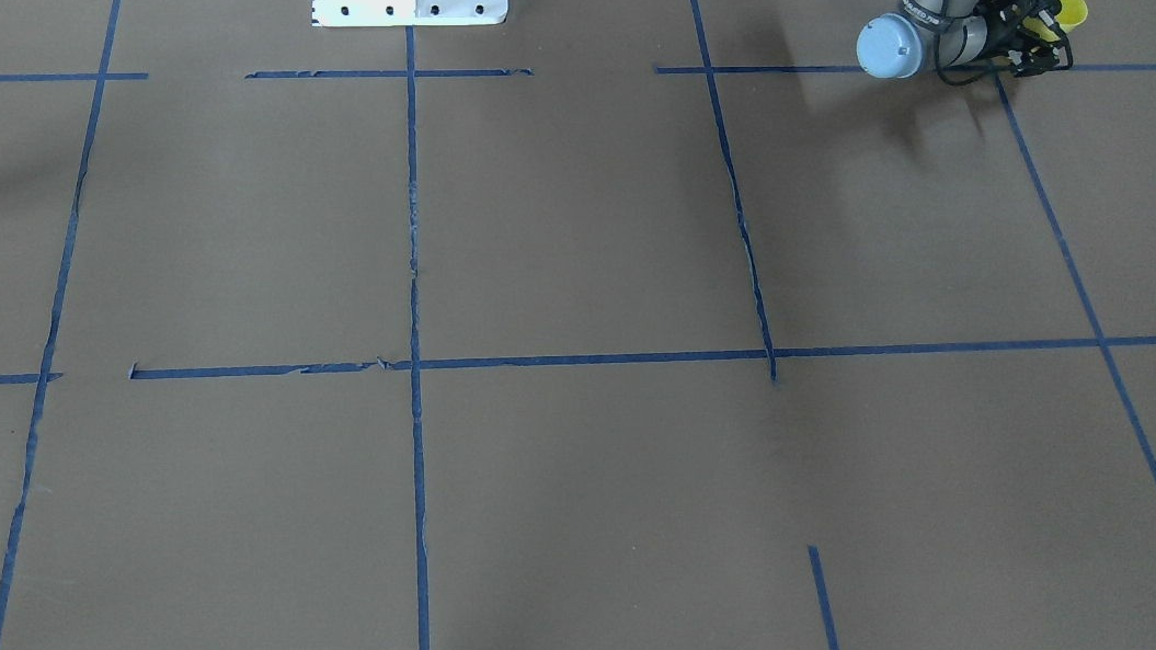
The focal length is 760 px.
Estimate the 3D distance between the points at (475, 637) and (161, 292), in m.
0.50
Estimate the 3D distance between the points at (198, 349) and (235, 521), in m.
0.19
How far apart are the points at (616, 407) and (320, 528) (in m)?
0.33
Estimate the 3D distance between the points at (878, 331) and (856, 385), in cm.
7.7
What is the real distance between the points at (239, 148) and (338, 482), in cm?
42.7
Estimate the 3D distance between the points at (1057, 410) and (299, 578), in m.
0.84
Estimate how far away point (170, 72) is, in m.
0.98
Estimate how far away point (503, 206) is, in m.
0.92
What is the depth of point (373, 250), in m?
0.89
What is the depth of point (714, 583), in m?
0.76
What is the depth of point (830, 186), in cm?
95.7
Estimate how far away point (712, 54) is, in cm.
103.0
